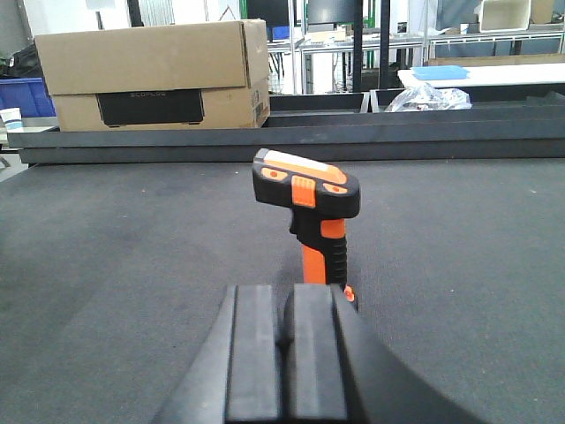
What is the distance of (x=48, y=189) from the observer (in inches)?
36.74

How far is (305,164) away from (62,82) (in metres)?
0.827

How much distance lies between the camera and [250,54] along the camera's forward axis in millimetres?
973

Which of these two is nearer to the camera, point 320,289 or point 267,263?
point 320,289

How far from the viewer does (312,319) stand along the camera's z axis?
9.7 centimetres

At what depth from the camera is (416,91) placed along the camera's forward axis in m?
1.656

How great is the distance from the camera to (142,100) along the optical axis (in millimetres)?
1007

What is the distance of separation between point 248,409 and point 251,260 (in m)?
0.533

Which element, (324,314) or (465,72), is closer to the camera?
(324,314)

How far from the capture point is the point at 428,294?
50.4 centimetres

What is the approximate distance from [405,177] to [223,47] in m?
0.468

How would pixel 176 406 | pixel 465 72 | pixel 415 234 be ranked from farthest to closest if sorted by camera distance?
pixel 465 72, pixel 415 234, pixel 176 406

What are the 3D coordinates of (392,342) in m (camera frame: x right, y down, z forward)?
(0.107, 0.143, 0.439)

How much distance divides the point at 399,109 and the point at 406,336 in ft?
4.224

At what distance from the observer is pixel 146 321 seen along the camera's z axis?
497 millimetres

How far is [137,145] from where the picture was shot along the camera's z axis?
1.024 meters

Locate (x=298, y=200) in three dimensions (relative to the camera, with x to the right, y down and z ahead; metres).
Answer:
(0.013, 0.002, 0.398)

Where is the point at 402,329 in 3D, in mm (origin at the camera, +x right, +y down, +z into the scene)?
(121, 135, 453)

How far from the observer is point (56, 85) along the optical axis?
1.011 metres

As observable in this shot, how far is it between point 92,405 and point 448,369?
1.054ft

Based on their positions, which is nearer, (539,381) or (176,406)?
(176,406)

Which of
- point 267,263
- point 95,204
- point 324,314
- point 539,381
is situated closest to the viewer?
point 324,314

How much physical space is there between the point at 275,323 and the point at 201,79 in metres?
0.937
